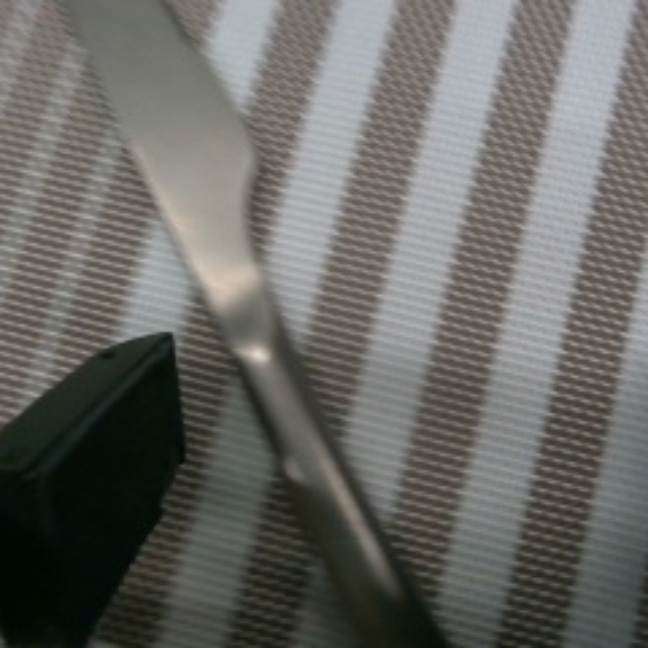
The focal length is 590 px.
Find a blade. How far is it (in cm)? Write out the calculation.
Pixel: (182, 128)
Edges: (140, 172), (242, 123)
Span in pixels = √((242 − 140)² + (172 − 123)²) = 113 px
True span ≈ 2.1 cm
Depth = focal length × true span ÷ span in pixels = 590 × 2.1 ÷ 113 = 11.0 cm
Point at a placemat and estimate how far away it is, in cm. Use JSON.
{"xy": [584, 182], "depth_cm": 11.0}
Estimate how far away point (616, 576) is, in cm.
10.1
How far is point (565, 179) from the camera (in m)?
0.110
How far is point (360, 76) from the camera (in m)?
0.112
